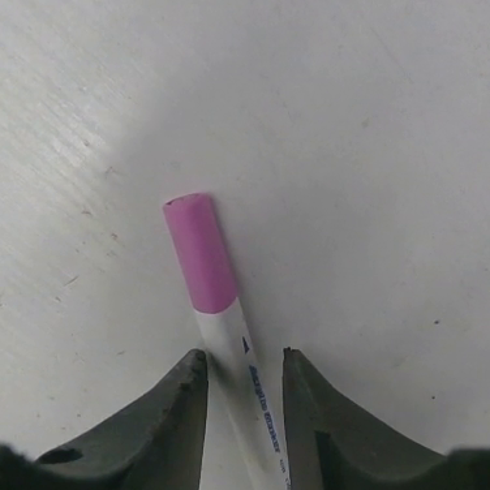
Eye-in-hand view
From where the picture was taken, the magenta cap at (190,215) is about 0.13 meters away.
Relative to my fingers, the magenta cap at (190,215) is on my left.
